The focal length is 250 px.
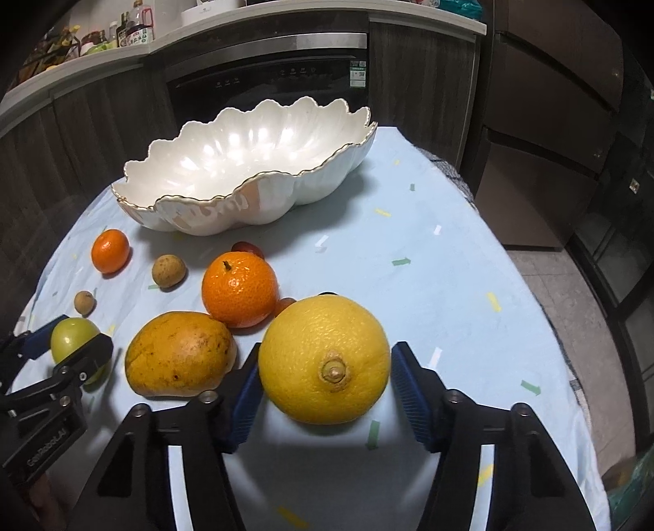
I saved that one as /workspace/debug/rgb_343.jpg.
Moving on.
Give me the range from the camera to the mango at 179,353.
It's roughly 3.9 inches from the lens.
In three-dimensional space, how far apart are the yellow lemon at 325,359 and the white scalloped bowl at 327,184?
That's roughly 5.5 inches.
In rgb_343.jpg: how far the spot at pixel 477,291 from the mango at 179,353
My estimate is 7.2 inches.
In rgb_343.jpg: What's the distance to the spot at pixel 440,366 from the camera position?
Close to 4.8 inches.
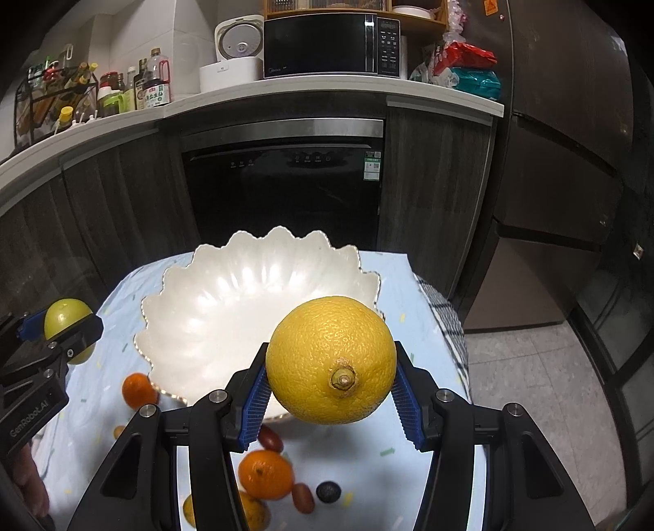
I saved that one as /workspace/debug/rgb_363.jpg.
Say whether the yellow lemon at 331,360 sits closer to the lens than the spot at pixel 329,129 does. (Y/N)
Y
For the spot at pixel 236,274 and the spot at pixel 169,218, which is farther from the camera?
The farther one is the spot at pixel 169,218.
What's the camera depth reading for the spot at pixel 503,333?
Looks like 34.7 inches.
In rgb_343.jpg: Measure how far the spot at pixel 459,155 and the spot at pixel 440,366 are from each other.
It comes to 32.9 inches.
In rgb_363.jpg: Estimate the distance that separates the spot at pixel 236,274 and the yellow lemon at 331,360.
It comes to 12.7 inches.
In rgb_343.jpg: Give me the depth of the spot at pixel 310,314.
It's about 3.4 inches away.
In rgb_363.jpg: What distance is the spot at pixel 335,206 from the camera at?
Close to 28.2 inches.
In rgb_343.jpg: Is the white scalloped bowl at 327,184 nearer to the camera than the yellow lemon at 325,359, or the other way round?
The yellow lemon is closest.
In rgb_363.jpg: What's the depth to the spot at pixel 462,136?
21.6 inches or so.
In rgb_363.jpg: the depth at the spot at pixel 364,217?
28.9 inches from the camera.
